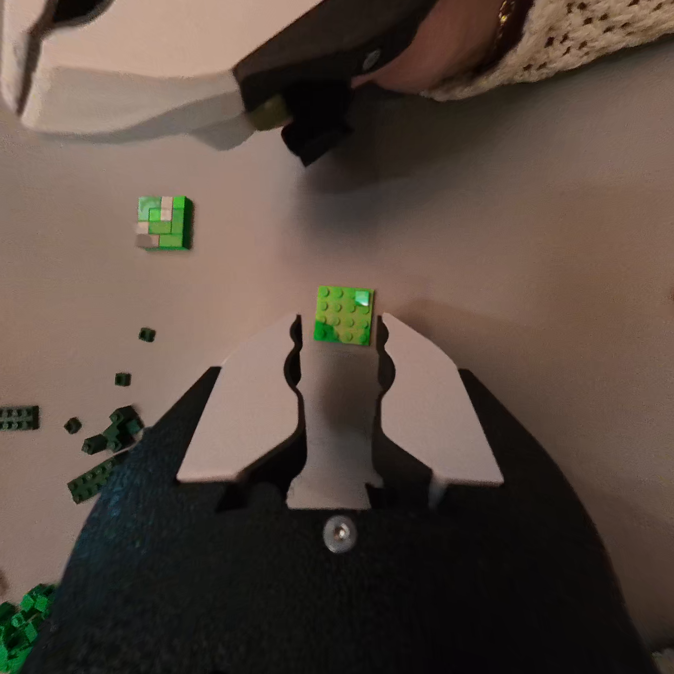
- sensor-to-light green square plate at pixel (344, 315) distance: 6.4 inches
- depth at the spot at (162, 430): 2.8 inches
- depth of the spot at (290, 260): 6.7 inches
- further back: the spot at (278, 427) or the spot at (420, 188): The spot at (420, 188)
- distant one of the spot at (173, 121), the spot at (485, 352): The spot at (485, 352)
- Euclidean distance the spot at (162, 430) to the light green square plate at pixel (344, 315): 4.3 inches
